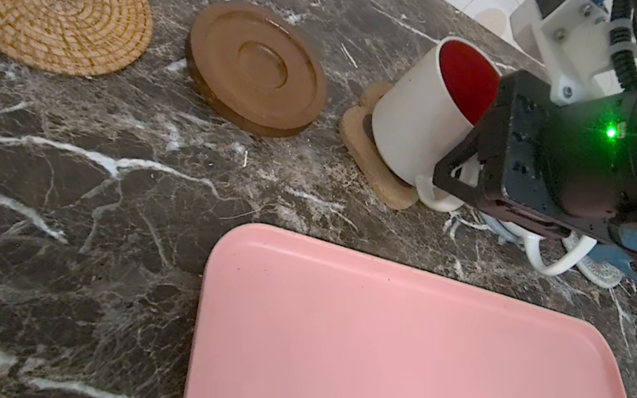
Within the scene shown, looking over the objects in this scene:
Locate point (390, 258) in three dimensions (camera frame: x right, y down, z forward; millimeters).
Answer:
(54, 40, 348)

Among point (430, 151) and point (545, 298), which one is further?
point (545, 298)

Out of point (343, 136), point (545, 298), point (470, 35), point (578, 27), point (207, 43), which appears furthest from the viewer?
point (470, 35)

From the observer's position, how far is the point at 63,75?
275mm

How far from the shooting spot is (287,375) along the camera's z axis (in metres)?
0.266

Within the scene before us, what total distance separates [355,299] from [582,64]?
19.0 cm

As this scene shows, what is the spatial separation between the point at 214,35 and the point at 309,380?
225 millimetres

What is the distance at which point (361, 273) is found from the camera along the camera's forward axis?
321 mm

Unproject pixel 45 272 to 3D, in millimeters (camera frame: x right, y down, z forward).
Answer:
(-126, 31, 231)

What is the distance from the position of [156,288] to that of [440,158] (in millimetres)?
205

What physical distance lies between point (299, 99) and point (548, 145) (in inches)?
7.30

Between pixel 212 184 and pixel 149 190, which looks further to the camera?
pixel 212 184

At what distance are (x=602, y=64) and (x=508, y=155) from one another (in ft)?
0.266

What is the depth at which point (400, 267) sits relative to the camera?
328 millimetres

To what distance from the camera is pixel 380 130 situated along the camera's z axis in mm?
360

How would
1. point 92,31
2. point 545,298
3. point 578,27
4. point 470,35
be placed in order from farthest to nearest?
point 470,35 > point 545,298 > point 92,31 > point 578,27

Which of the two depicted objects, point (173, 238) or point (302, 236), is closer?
point (173, 238)

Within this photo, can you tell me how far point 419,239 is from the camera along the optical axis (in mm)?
372

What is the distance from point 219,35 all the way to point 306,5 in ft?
0.389

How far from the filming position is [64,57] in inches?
10.85

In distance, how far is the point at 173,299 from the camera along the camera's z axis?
0.837 ft

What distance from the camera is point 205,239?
27.8cm

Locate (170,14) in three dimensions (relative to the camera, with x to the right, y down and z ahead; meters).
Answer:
(-0.103, -0.123, 0.336)
